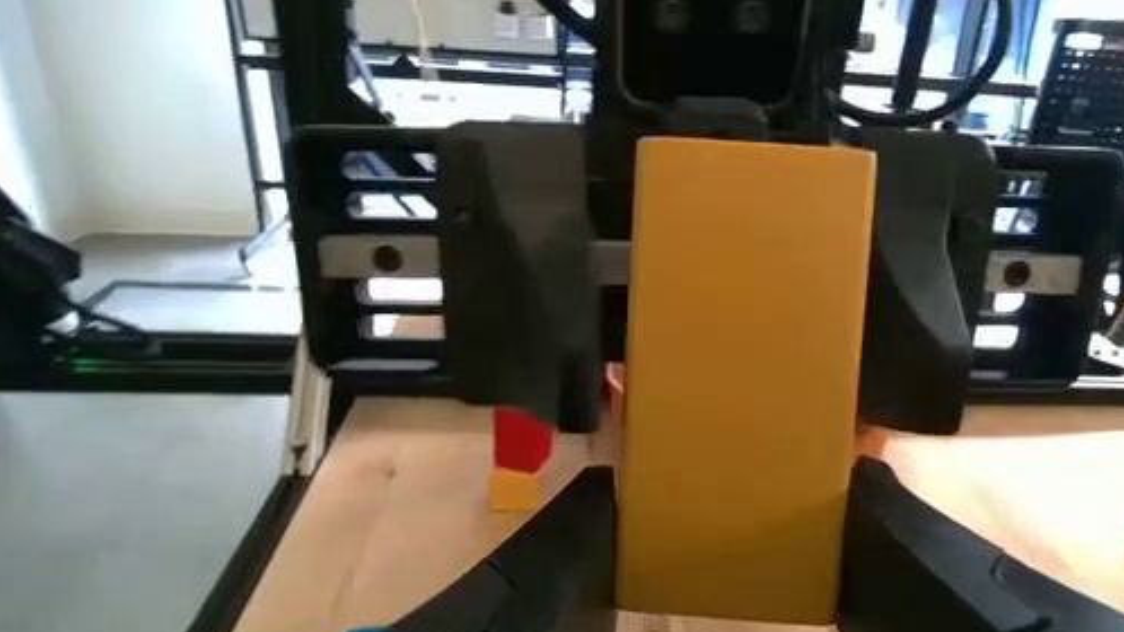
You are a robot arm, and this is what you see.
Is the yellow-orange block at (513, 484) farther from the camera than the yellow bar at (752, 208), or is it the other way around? the yellow-orange block
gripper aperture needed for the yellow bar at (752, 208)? 29 mm
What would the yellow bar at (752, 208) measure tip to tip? 60 mm
